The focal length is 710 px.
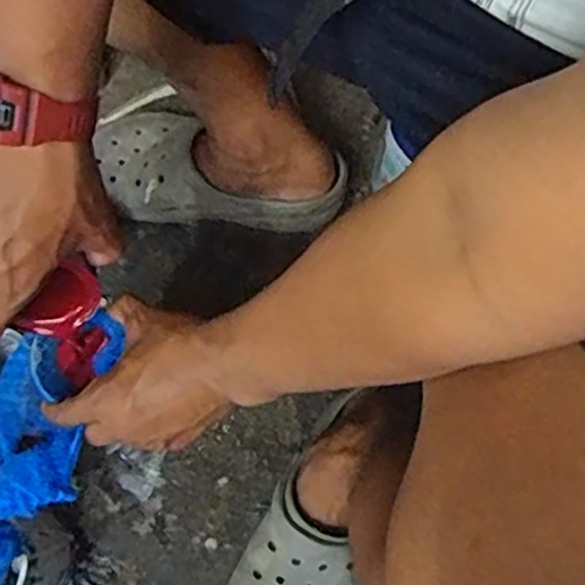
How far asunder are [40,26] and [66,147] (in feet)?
0.21

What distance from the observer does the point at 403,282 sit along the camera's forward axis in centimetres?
28.2

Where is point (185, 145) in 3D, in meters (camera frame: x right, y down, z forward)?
(-0.105, -0.143, 0.694)

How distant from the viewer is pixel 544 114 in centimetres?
22.8

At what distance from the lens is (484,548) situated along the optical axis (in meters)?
0.22

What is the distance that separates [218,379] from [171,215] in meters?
0.33

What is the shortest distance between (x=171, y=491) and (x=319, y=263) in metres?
0.44

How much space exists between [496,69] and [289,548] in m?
0.43

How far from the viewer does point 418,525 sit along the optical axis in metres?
0.26

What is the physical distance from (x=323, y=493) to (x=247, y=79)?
0.35m

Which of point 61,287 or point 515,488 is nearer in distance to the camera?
point 515,488

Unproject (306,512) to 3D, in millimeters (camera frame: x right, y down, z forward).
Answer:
(11, 188, 600)

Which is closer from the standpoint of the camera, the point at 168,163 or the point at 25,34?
the point at 25,34

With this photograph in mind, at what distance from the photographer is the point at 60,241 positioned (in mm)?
414

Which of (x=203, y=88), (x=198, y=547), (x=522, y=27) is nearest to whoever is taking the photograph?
(x=522, y=27)

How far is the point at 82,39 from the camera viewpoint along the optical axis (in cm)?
35.4

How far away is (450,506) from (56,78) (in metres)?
0.28

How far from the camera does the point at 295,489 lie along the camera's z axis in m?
0.61

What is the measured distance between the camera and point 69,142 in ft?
1.25

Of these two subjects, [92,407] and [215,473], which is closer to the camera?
[92,407]

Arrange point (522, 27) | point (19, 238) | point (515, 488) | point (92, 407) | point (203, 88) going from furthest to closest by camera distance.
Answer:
point (203, 88), point (92, 407), point (19, 238), point (522, 27), point (515, 488)

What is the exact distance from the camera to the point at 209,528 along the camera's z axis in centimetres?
67.9

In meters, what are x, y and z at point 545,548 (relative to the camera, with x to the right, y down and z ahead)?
(0.074, 0.075, 0.206)
